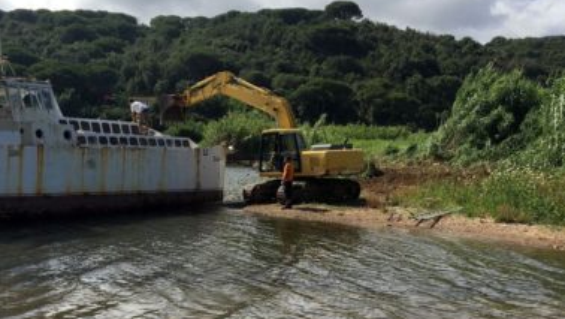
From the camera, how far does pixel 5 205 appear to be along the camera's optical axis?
60.6 feet

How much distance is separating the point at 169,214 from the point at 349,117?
56.9 m

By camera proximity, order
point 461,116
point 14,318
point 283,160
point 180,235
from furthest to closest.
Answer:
point 461,116 → point 283,160 → point 180,235 → point 14,318

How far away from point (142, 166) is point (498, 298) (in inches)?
565

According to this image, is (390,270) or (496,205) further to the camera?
(496,205)

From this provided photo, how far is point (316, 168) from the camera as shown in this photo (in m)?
23.7

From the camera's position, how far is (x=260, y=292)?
1145 cm

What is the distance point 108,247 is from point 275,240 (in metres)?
4.24

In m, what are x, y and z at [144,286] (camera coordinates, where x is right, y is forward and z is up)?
(-2.39, 11.50, -2.20)

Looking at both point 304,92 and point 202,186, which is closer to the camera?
point 202,186

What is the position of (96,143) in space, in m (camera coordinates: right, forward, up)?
(-6.04, 21.37, 0.53)

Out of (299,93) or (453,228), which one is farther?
(299,93)

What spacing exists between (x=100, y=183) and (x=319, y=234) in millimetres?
7644

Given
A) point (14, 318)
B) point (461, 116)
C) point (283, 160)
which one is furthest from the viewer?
point (461, 116)

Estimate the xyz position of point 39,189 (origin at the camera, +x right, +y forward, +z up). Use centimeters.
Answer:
(-722, 1946, -90)

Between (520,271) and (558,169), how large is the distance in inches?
430

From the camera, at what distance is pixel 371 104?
77.7 meters

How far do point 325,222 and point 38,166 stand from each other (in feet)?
28.8

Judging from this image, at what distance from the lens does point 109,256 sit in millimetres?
14186

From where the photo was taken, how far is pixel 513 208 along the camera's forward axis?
19.7 meters

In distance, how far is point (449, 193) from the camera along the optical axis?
72.6ft

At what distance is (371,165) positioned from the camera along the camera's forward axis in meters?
30.7

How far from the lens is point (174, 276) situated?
1241cm
